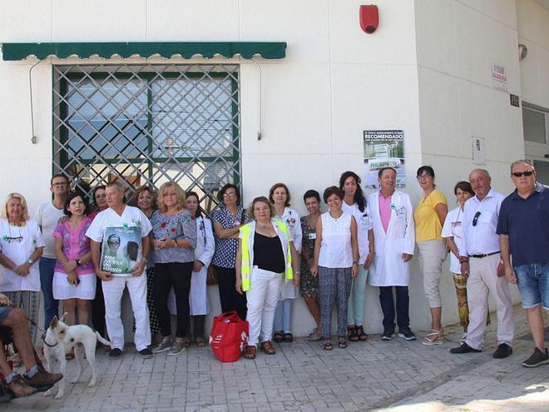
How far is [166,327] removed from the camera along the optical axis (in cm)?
543

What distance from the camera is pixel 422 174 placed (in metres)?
5.75

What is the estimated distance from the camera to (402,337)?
5922mm

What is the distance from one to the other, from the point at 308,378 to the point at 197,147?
2.99 metres

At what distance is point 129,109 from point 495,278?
14.5ft

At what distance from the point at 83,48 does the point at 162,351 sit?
136 inches

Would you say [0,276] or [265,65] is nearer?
[0,276]

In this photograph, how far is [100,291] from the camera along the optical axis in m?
5.49

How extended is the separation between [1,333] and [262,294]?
2.38 meters

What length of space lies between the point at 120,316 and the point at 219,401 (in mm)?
1833

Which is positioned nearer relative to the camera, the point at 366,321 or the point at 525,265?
the point at 525,265

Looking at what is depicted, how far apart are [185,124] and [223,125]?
0.46m

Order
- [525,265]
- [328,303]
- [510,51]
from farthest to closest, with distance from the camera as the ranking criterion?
[510,51], [328,303], [525,265]

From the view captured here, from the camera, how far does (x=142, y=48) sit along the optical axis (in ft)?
19.1

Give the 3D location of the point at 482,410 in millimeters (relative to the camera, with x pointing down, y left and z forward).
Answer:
(1475, -1492, 3818)

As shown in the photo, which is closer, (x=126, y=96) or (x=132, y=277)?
(x=132, y=277)

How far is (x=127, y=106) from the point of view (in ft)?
19.9

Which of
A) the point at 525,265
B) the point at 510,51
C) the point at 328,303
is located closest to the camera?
the point at 525,265

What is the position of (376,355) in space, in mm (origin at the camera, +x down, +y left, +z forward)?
(1508, -1022, 5272)

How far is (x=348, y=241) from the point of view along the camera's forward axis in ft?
18.2

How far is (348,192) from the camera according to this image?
592 cm

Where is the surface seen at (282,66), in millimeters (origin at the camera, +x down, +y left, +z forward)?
(-1680, -91, 6223)

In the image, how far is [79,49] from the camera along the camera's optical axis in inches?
224
